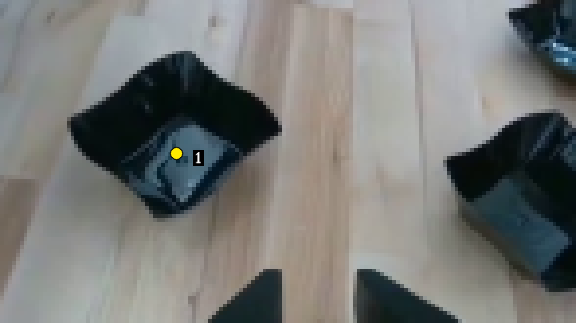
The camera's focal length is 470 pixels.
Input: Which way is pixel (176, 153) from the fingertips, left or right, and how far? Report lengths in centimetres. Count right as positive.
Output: -7.0
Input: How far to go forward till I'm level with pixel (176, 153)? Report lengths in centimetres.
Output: 17.2
